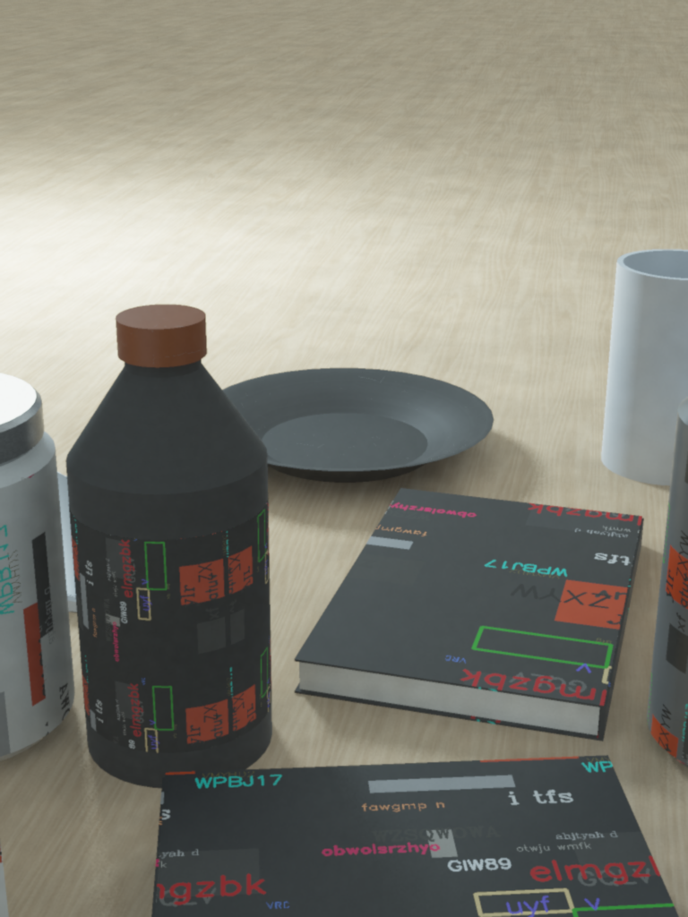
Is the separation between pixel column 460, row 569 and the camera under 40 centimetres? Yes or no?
No
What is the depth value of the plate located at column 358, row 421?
The scene depth at the plate located at column 358, row 421 is 82.1 centimetres.
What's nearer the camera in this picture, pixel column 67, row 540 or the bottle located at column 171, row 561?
Pixel column 67, row 540 and the bottle located at column 171, row 561 differ in depth, and the closer of them is the bottle located at column 171, row 561.
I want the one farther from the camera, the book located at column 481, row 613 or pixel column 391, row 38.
Given the book located at column 481, row 613 and pixel column 391, row 38, the farther one from the lens is pixel column 391, row 38.
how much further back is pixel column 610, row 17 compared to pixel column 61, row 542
In this image, pixel column 610, row 17 is behind pixel column 61, row 542 by roughly 322.1 centimetres.
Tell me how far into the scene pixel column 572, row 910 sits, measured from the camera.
The distance from the camera to pixel column 572, row 910 is 38.7 centimetres.
